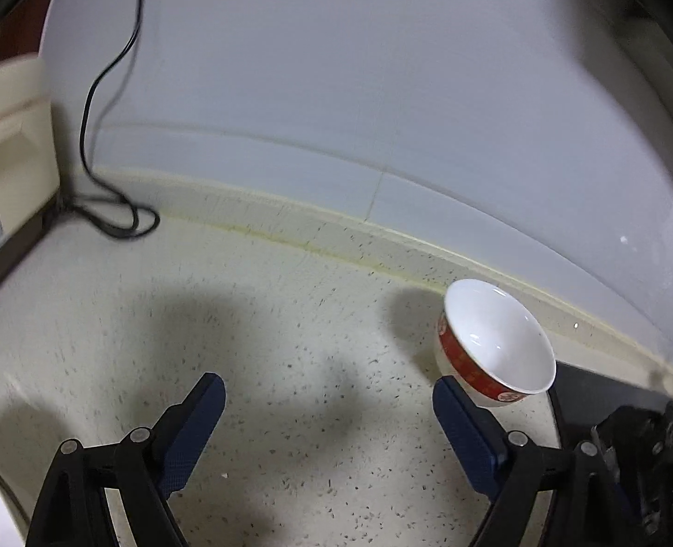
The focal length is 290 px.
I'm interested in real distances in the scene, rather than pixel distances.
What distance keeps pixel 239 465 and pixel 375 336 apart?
151 mm

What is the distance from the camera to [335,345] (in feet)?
0.72

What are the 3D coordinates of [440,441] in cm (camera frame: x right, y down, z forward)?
(7.9, 12.2, 17.6)

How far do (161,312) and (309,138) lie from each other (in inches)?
7.73

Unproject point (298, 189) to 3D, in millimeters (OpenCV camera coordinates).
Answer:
(-36, -82, 272)

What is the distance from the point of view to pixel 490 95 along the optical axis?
0.19m

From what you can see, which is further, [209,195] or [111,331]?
[209,195]

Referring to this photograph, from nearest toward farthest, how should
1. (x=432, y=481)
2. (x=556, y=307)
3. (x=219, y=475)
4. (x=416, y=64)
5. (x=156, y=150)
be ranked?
(x=219, y=475) < (x=432, y=481) < (x=416, y=64) < (x=156, y=150) < (x=556, y=307)

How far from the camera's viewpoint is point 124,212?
27.0cm

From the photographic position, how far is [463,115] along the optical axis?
0.21 metres

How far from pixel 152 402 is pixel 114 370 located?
0.04 metres

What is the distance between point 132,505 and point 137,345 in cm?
15.9

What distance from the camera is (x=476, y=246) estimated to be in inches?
11.03

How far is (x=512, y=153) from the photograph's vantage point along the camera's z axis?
21.9 cm

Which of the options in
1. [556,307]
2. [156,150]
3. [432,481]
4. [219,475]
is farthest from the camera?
[556,307]

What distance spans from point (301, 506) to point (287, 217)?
25.2 centimetres

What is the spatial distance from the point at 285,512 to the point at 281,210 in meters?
0.26

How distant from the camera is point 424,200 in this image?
263 millimetres

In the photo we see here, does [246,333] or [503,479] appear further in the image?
[246,333]

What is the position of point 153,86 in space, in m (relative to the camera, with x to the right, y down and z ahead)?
(-0.190, -0.206, 0.211)

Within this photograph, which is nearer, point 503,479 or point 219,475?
point 503,479

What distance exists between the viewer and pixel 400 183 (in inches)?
10.10

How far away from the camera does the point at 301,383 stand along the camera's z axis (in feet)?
0.61
